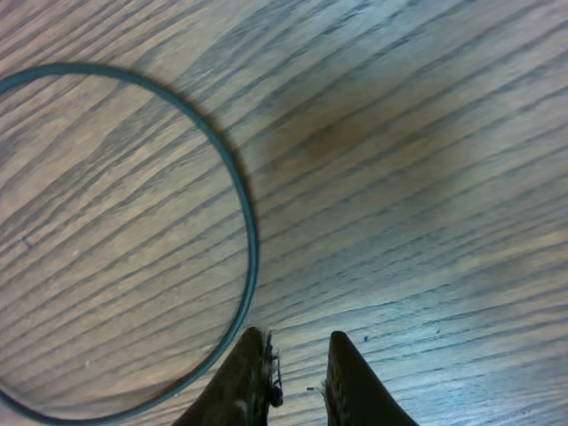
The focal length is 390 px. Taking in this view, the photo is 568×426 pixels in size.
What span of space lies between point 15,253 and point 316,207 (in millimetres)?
141

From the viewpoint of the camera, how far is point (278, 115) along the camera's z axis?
0.140m

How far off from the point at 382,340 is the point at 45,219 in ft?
0.508

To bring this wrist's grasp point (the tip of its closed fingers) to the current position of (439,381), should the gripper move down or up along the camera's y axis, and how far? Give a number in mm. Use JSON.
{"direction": "down", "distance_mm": 37}

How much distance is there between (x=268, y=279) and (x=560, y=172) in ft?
0.378

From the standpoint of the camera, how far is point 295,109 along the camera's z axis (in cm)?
13.8

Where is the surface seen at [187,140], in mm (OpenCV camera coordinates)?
(-37, -28, 149)

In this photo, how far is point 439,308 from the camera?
150 mm

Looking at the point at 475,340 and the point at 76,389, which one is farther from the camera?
the point at 76,389

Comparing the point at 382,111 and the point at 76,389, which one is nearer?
the point at 382,111

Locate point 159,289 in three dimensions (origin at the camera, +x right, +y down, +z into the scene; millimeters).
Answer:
(-55, 34, 172)

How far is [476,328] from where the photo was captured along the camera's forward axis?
0.149 meters

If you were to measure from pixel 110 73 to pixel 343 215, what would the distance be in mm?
103

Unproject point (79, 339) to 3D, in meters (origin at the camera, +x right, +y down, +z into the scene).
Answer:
(-0.098, 0.061, 0.190)

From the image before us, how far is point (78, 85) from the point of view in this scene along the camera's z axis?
15.1 centimetres

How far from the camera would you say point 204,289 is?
0.168m

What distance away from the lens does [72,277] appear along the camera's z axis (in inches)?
7.06

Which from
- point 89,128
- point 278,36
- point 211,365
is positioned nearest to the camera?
point 278,36

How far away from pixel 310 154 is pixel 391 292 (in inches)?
2.51

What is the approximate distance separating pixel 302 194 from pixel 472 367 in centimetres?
10.1

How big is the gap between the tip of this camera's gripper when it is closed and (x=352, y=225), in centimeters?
6.3

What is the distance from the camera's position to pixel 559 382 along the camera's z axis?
0.489 ft

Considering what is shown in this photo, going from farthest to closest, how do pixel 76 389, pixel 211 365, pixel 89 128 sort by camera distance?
pixel 76 389 → pixel 211 365 → pixel 89 128

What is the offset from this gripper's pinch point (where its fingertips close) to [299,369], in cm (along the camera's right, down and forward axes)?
(0.2, 3.6, 7.6)

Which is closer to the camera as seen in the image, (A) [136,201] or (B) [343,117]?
(B) [343,117]

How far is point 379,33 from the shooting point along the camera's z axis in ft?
0.412

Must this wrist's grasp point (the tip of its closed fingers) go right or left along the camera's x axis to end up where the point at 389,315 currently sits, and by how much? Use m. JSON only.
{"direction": "right", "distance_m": 0.039}
